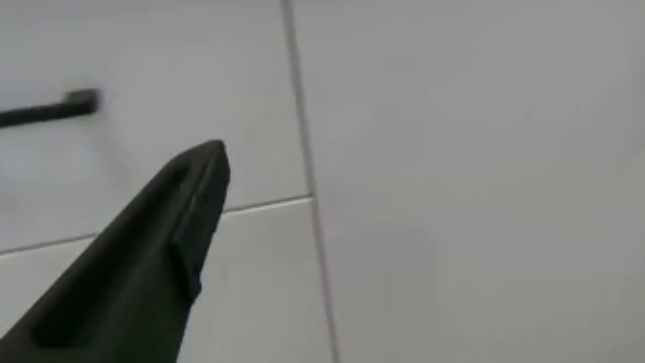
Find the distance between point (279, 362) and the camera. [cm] about 59.9 cm
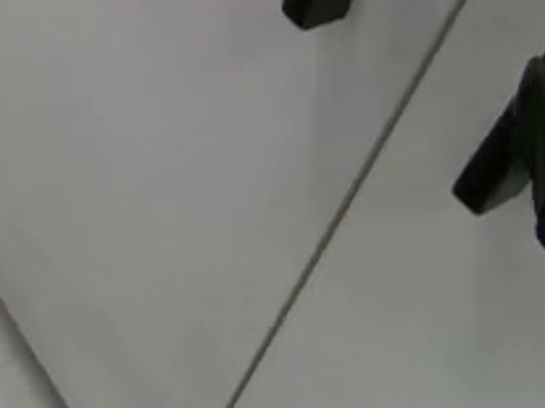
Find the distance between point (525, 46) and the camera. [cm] about 23.2 cm
